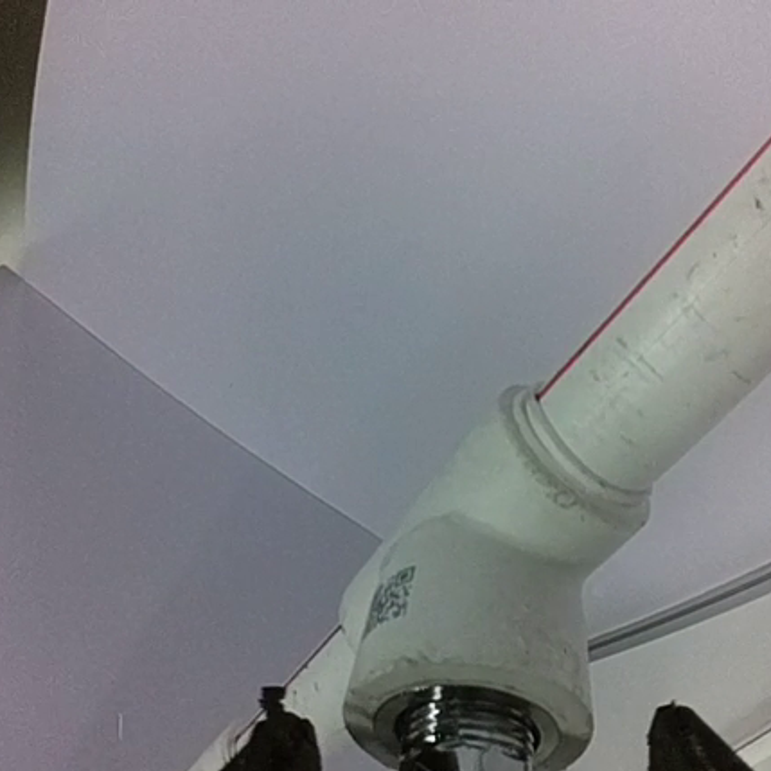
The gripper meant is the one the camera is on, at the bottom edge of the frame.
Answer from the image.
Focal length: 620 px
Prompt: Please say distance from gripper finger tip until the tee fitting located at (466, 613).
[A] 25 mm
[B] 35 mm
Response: [A] 25 mm

